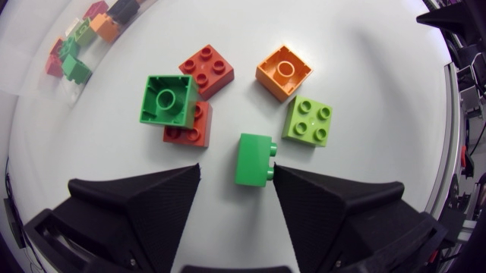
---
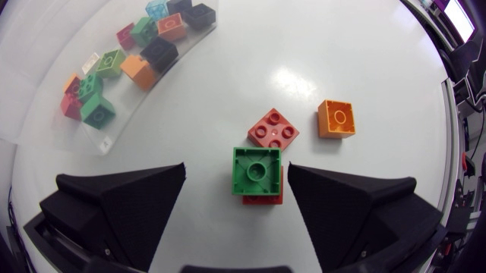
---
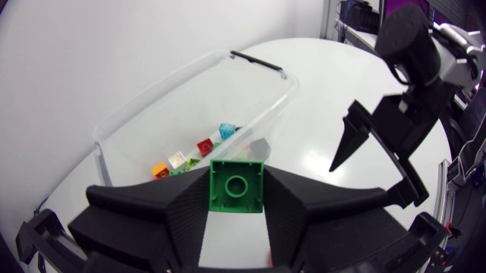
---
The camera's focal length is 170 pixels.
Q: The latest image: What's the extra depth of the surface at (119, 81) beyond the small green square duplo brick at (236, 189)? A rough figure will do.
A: The gap is 31 centimeters.
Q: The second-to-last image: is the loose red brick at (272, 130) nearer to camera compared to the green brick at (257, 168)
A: no
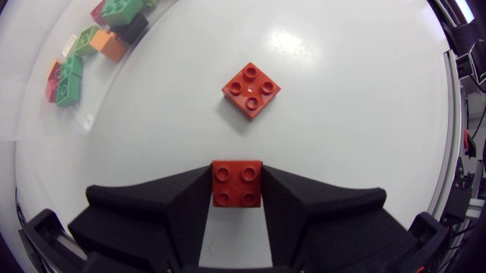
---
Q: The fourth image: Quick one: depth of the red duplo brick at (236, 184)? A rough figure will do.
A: It's roughly 10 centimeters from the lens.
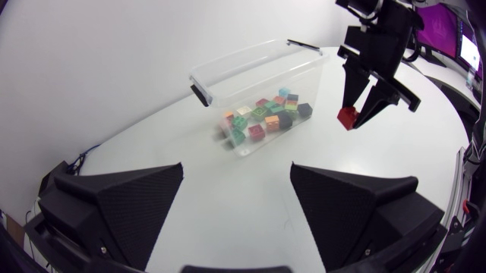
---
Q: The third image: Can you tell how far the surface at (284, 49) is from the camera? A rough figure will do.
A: Somewhere near 67 centimeters.
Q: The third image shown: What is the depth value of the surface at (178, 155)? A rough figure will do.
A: Its depth is about 35 centimeters.
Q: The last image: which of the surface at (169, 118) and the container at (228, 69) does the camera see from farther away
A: The surface at (169, 118) is farther.
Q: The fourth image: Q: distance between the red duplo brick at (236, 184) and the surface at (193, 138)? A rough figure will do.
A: ~6 centimeters
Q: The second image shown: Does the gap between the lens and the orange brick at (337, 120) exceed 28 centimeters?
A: no
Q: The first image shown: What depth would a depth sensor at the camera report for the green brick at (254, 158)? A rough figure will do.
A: It's about 10 centimeters away.
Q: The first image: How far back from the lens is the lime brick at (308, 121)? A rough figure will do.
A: Close to 12 centimeters.
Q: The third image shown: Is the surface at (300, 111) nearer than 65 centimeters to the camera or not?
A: yes
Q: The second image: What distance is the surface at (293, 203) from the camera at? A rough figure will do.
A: The depth is 14 centimeters.
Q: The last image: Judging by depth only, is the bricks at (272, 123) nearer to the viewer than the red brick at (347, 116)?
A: no
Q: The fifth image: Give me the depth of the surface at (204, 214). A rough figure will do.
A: Looks like 30 centimeters.
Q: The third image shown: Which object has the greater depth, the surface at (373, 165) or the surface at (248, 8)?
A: The surface at (248, 8) sits farther back.
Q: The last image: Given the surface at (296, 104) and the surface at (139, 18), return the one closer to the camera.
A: It looks like the surface at (296, 104) is nearer.
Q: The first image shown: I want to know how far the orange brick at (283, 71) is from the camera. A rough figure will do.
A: I'd estimate 13 centimeters.
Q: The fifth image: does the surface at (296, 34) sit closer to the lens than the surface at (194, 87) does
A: no
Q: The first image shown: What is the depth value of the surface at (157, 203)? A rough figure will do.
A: It's about 6 centimeters away.
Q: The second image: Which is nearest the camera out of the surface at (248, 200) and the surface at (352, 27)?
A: The surface at (248, 200) is closer to the camera.
